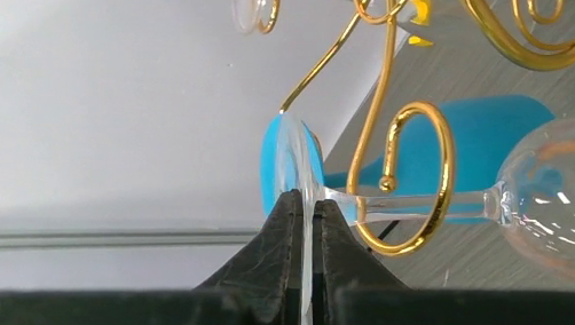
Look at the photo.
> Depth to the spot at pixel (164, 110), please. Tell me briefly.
Depth: 0.786 m.
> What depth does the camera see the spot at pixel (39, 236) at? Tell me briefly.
0.977 m, roughly.
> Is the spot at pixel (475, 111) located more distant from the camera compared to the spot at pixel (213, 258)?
No.
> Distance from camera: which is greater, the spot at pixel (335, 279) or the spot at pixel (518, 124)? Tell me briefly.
Looks like the spot at pixel (518, 124).
